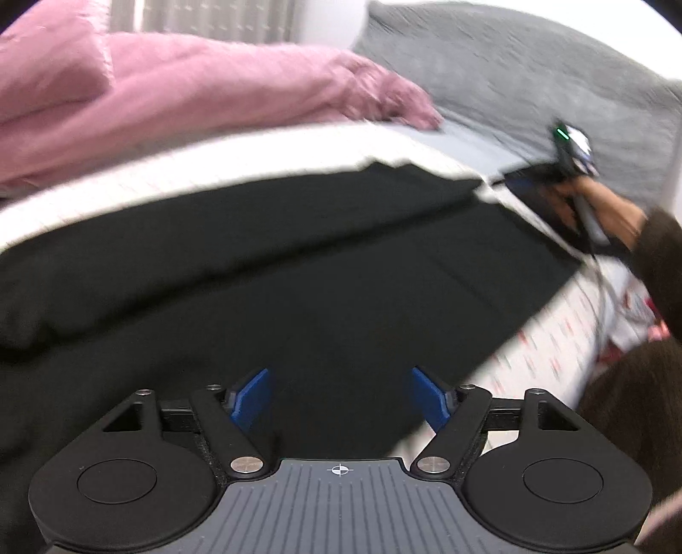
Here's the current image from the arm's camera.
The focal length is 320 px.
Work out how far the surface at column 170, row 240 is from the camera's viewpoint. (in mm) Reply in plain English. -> The surface at column 170, row 240 sits 270 mm from the camera.
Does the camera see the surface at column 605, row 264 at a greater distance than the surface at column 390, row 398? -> Yes
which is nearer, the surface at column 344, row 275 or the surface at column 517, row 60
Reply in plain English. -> Between the surface at column 344, row 275 and the surface at column 517, row 60, the one closer to the camera is the surface at column 344, row 275.
